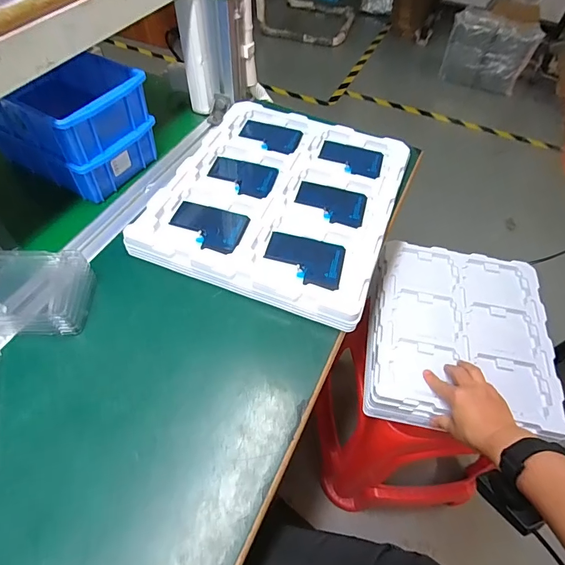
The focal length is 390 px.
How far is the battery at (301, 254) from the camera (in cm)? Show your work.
Edges: (265, 251), (342, 269)
Physical size ~ 9.0 cm
Size in pixels = sqrt((342 - 265)**2 + (269 - 251)**2) = 79 px
Distance = focal length * physical size / size in pixels = 390 * 9.0 / 79 = 44.4 cm
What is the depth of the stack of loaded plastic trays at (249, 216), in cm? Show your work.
Edges: (125, 228), (362, 313)
Physical size ~ 33.1 cm
Size in pixels = sqrt((362 - 125)**2 + (313 - 228)**2) = 252 px
Distance = focal length * physical size / size in pixels = 390 * 33.1 / 252 = 51.2 cm
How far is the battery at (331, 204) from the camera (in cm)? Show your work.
Edges: (295, 197), (364, 212)
Physical size ~ 9.0 cm
Size in pixels = sqrt((364 - 295)**2 + (212 - 197)**2) = 71 px
Distance = focal length * physical size / size in pixels = 390 * 9.0 / 71 = 49.4 cm
